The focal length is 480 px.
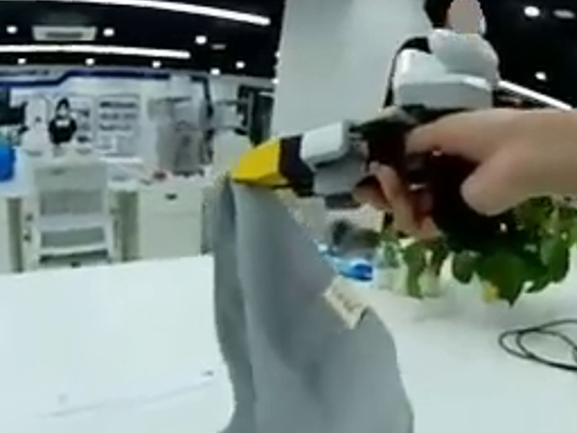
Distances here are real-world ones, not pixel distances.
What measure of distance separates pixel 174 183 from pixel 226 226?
2606mm

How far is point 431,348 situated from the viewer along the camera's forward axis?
70.6 centimetres

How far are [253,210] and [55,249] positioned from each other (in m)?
2.571

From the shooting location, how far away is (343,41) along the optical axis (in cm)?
354.2

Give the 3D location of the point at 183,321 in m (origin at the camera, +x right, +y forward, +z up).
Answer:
(-0.182, 0.784, -0.169)

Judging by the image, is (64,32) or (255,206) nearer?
(255,206)

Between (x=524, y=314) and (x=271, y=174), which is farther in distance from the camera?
(x=524, y=314)

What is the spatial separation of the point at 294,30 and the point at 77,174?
244.8cm

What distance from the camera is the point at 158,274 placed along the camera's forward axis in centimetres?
105.6

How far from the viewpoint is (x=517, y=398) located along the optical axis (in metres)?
0.544

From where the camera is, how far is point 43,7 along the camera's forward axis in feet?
17.058

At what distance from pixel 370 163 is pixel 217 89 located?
22.437 feet

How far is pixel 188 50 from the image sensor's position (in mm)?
6739

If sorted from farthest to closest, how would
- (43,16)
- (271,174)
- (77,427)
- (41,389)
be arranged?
(43,16)
(41,389)
(77,427)
(271,174)

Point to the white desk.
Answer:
(5, 380)

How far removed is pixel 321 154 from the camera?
0.300 m

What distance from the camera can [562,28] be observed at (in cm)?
416.1

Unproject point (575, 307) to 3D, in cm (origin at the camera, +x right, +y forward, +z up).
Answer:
(63.9, 92.2, -20.1)
